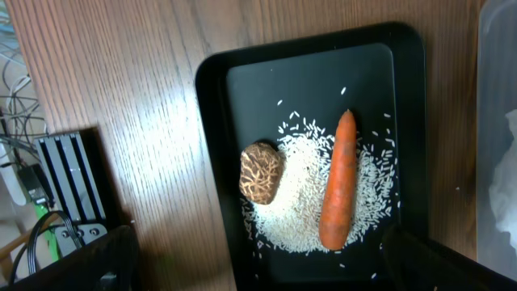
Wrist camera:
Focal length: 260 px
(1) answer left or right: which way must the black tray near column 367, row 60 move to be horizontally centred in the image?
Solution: left
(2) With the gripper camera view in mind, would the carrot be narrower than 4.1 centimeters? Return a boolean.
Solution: true
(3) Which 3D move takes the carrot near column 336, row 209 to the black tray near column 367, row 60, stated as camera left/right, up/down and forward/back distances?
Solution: right 2.5 centimeters, up 13.8 centimeters, back 1.2 centimeters
